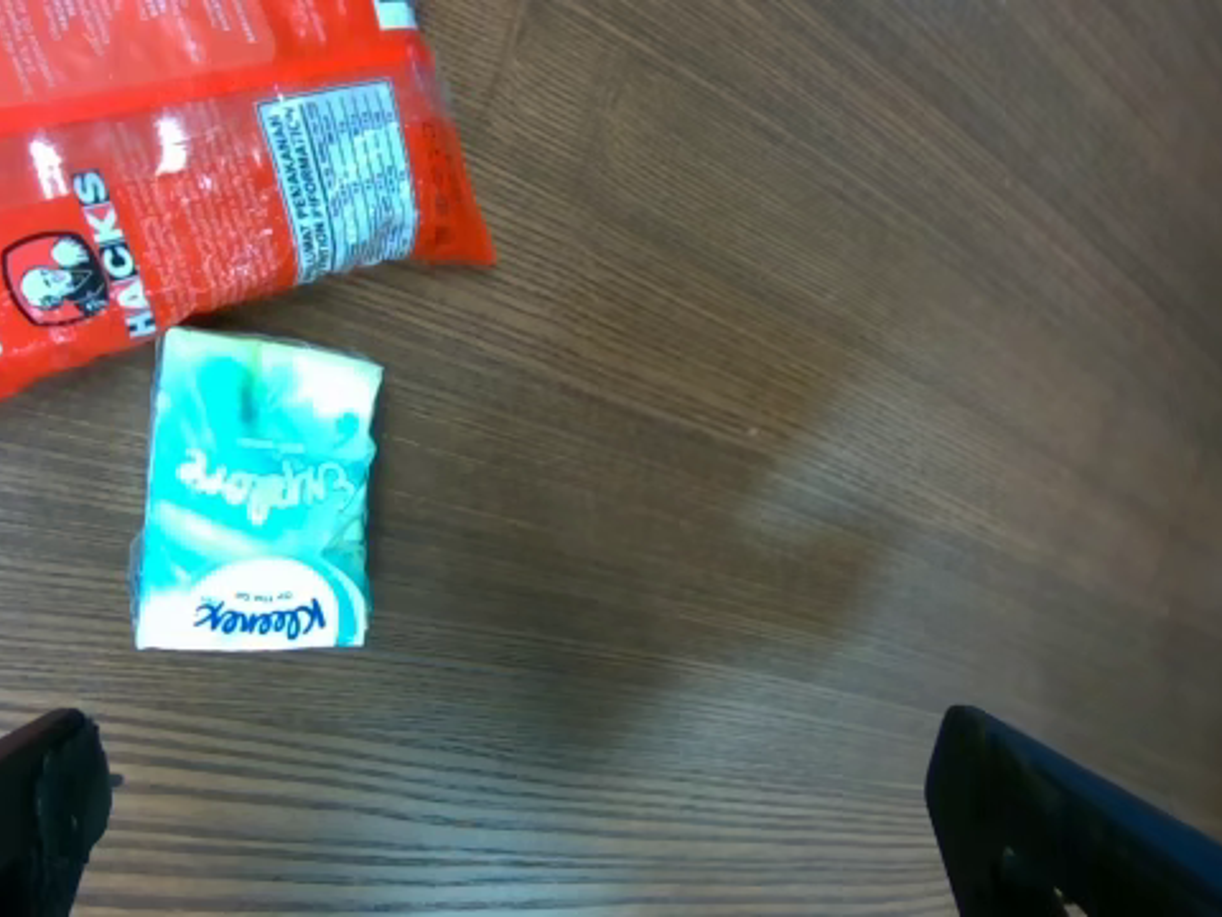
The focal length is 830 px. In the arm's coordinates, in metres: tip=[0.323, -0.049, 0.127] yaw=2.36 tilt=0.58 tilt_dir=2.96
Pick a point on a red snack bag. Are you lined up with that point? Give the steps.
Red snack bag: pixel (105, 164)
Going straight down, the gripper lands at: (289, 545)
Gap right in the image ≈ -0.035 m
Gap up in the image ≈ 0.081 m
Image right, in the arm's axes = (cos(yaw), sin(yaw)) = (cos(2.36), sin(2.36)) = (-0.710, 0.704)
Image up, in the arm's axes = (-sin(yaw), cos(yaw)) = (-0.704, -0.710)
Move = gap right × image right + gap up × image up = -0.035 × (-0.710, 0.704) + 0.081 × (-0.704, -0.710) = (-0.032, -0.082) m
New position = tip + move = (0.323, -0.049) + (-0.032, -0.082) = (0.291, -0.131) m
Distance to move = √((-0.032)² + (-0.082)²) = 0.088 m
Lined up (within 0.02 m)? 0.088 ≥ 0.02, so no
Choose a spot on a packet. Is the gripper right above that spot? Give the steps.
Packet: pixel (248, 582)
Going straight down, the gripper lands at: (289, 545)
Gap right in the image ≈ -0.010 m
Gap up in the image ≈ -0.007 m
Image right, in the arm's axes = (cos(yaw), sin(yaw)) = (cos(2.36), sin(2.36)) = (-0.710, 0.704)
Image up, in the arm's axes = (-sin(yaw), cos(yaw)) = (-0.704, -0.710)
Move = gap right × image right + gap up × image up = -0.010 × (-0.710, 0.704) + (-0.007) × (-0.704, -0.710) = (0.012, -0.002) m
New position = tip + move = (0.323, -0.049) + (0.012, -0.002) = (0.335, -0.051) m
Distance to move = √(0.012² + (-0.002)²) = 0.012 m
Lined up (within 0.02 m)? 0.012 < 0.02, so yes
